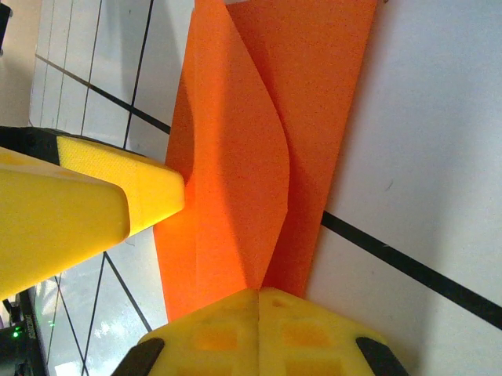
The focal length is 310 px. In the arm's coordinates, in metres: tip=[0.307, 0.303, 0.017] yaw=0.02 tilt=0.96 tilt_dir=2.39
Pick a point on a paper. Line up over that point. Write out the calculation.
Paper: pixel (251, 141)
Spot straight below the gripper: (275, 301)
Error right in the image ≈ -0.002 m
Error up in the image ≈ 0.051 m
Image right, in the arm's axes = (cos(yaw), sin(yaw)) = (cos(0.02), sin(0.02)) = (1.000, 0.020)
Image up, in the arm's axes = (-sin(yaw), cos(yaw)) = (-0.020, 1.000)
Move = error right × image right + error up × image up = -0.002 × (1.000, 0.020) + 0.051 × (-0.020, 1.000) = (-0.003, 0.051) m
Goal = tip + move = (0.307, 0.303) + (-0.003, 0.051) = (0.304, 0.354) m
Distance to move = √((-0.003)² + 0.051²) = 0.051 m
Lined up before moving (within 0.02 m)? 0.051 ≥ 0.02, so no
